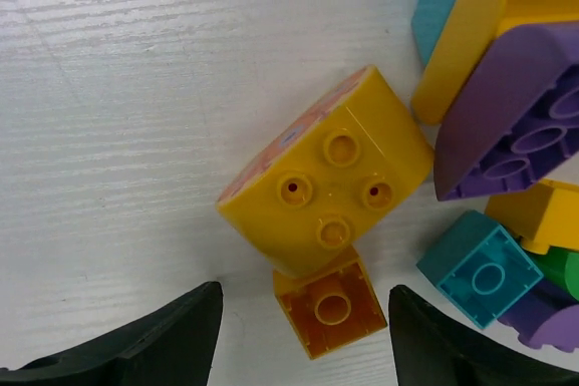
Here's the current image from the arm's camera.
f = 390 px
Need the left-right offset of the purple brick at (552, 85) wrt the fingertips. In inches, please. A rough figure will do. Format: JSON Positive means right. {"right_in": 2}
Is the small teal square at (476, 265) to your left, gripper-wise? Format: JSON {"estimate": false}
